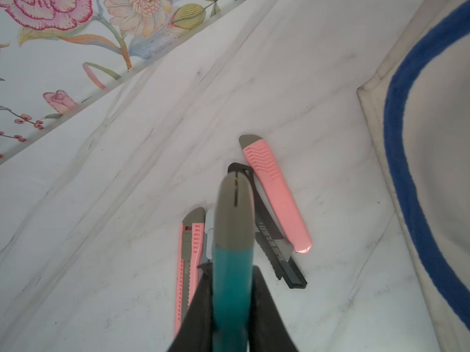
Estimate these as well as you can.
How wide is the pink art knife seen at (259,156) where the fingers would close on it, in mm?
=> Just about 28 millimeters.
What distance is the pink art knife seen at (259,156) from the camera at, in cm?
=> Roughly 28 centimeters from the viewpoint.
